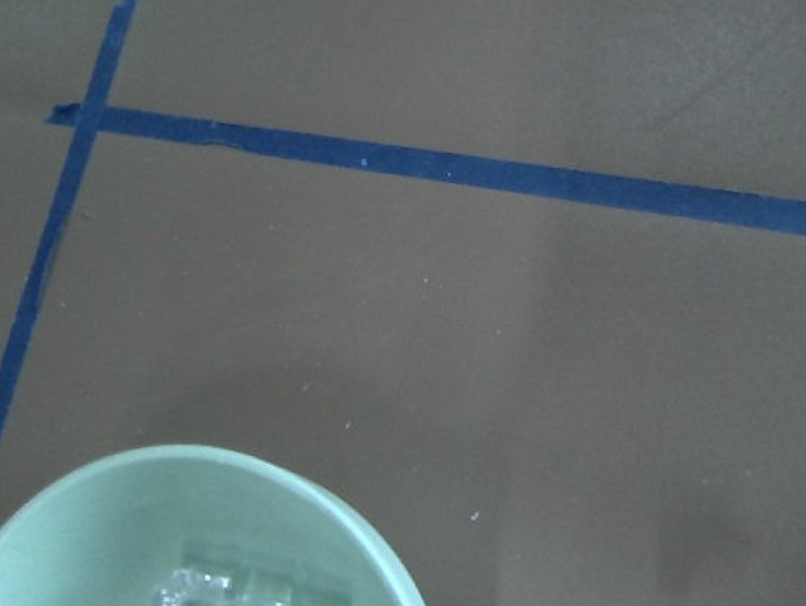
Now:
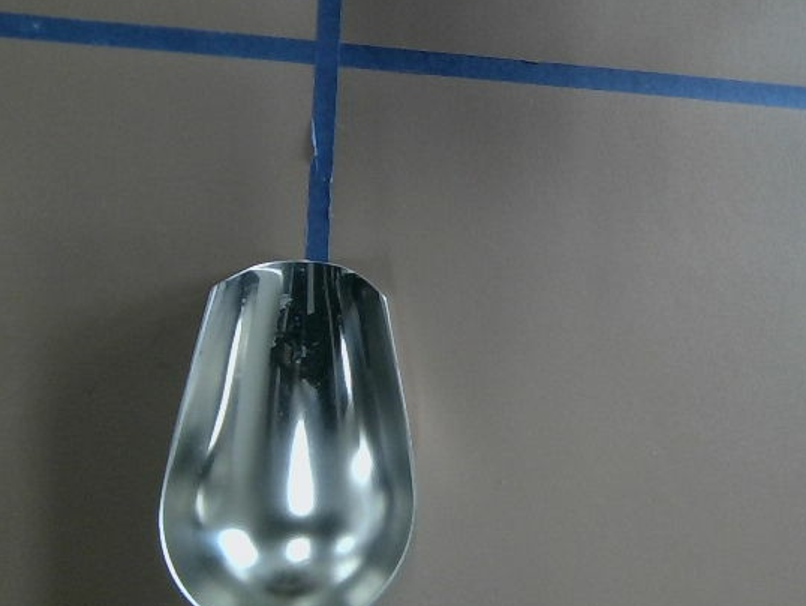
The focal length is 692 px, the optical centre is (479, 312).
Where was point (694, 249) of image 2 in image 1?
out of view
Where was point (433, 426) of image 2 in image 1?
out of view
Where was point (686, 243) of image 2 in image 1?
out of view
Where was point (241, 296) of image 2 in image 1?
out of view
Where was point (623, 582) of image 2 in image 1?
out of view
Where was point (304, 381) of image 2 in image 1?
out of view
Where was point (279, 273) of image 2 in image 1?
out of view
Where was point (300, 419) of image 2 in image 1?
out of view
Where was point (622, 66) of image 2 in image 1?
out of view
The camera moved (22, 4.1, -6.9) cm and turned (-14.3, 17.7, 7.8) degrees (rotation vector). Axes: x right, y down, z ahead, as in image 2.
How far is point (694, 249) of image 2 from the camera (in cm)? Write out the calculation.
Same point in image 1: out of view, so can't triangulate
Depth by eye ≈ 32.2 cm
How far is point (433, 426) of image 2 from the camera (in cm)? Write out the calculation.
Same point in image 1: out of view, so can't triangulate
Depth by eye ≈ 31.5 cm
